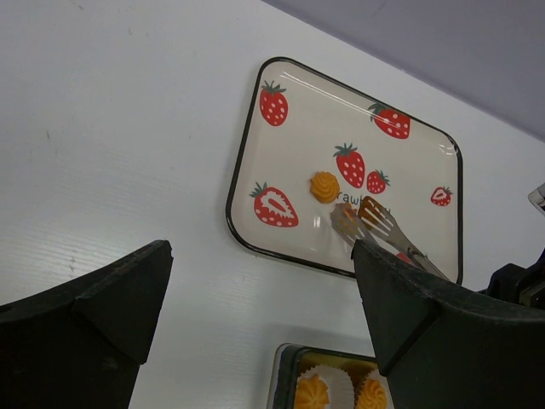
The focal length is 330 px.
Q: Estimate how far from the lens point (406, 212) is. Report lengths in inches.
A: 19
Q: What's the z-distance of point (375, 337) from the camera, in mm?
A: 121
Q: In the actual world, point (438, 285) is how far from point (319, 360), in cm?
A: 28
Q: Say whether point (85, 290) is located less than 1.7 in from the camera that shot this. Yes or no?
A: no
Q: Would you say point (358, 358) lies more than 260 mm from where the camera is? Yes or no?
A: yes
